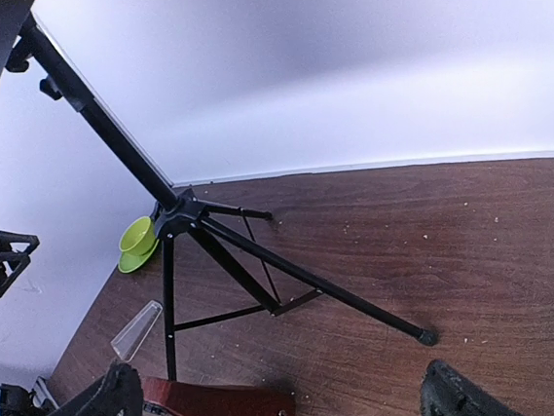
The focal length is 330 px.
Find the distance between pixel (479, 287) and the camera.
approximately 36.1 cm

Distance between pixel (335, 55) and pixel (152, 288) please
approximately 60.4 cm

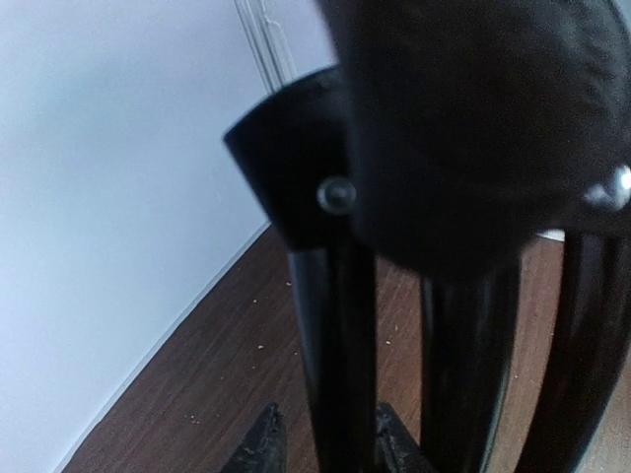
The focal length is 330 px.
Find the distance between pixel (130, 291) and the camera.
approximately 44.9 cm

Distance between pixel (206, 63) and pixel (396, 338) please
approximately 51.0 cm

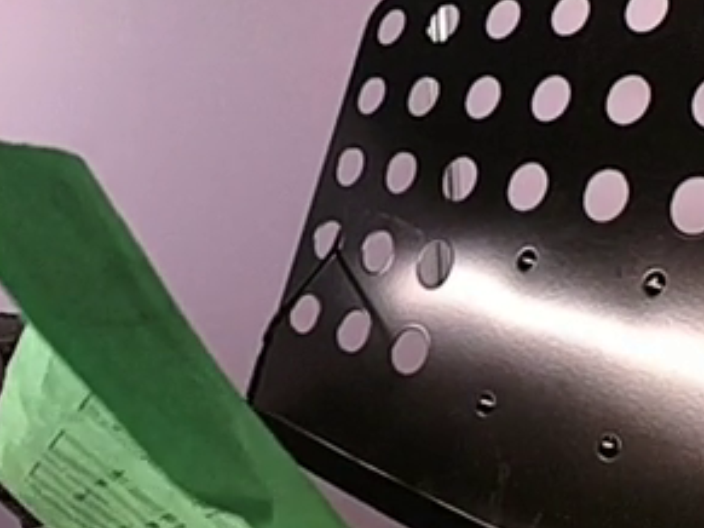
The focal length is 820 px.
Find the distance between pixel (632, 228) and the camera.
approximately 31.3 cm

Distance between pixel (390, 408) and pixel (649, 194) please
approximately 15.7 cm

